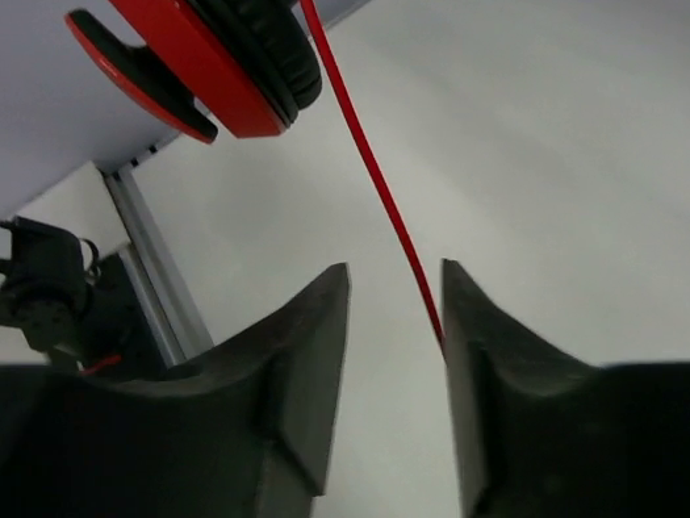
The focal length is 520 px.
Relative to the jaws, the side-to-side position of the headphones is 4.9 centimetres to the left.
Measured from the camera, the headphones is 15.4 centimetres away.
